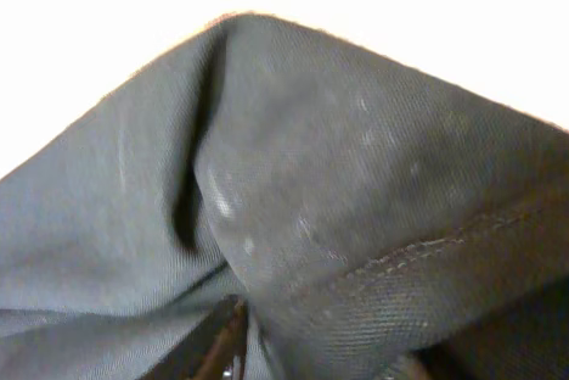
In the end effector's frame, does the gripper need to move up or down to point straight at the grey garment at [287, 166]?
Up.
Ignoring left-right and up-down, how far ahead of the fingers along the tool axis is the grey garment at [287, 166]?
Around 3.8 centimetres.
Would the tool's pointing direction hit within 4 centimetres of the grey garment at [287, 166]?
Yes.
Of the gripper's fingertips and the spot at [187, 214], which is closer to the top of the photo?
The spot at [187, 214].
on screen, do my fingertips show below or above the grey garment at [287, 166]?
Below.
